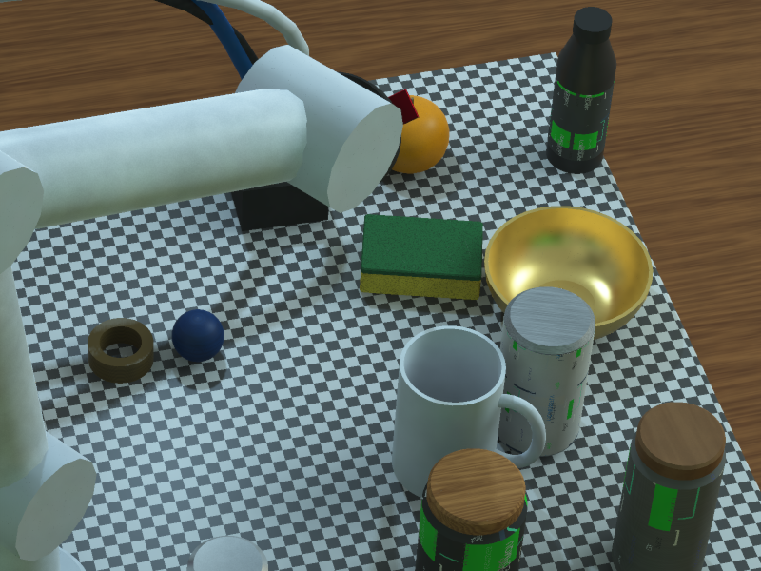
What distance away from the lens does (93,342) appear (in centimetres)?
207.2

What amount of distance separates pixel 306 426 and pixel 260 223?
0.679ft

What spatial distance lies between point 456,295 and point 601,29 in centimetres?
23.8

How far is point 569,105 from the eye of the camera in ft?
7.211

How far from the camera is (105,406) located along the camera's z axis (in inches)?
80.86

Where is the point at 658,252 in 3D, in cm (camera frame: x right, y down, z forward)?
(35.7, -4.2, 352.1)

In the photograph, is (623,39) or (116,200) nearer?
(116,200)

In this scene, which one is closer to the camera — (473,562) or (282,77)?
(282,77)

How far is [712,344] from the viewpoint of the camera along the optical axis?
3416 millimetres

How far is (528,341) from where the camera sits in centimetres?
195.6

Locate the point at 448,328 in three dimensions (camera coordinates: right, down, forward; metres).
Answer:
(0.049, 0.031, 1.978)

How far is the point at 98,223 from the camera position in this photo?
2.185 meters

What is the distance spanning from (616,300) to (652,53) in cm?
168.5

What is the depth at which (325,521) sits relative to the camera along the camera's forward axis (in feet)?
6.528

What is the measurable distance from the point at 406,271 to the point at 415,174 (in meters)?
0.139

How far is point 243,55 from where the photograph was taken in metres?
2.097
